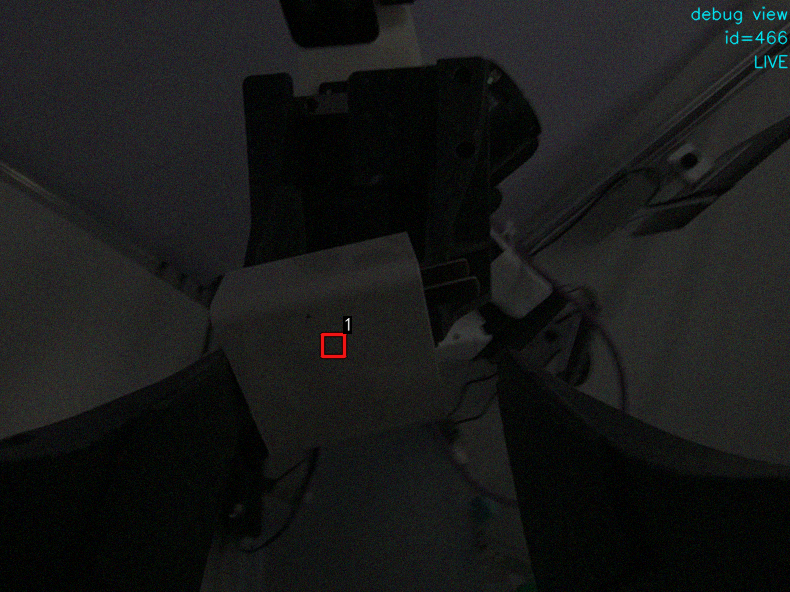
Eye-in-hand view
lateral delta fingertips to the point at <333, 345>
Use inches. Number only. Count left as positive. +0.4
